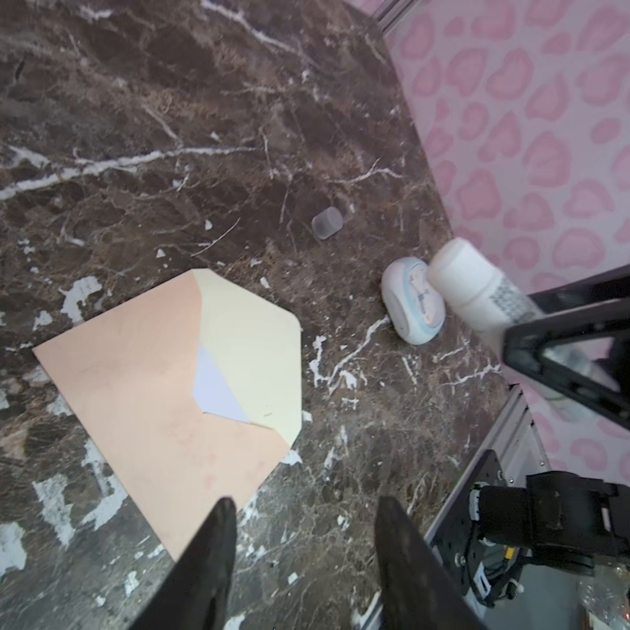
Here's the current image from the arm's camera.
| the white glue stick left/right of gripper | right |
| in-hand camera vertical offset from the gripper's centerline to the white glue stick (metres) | 0.032 up |
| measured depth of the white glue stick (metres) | 0.147 |
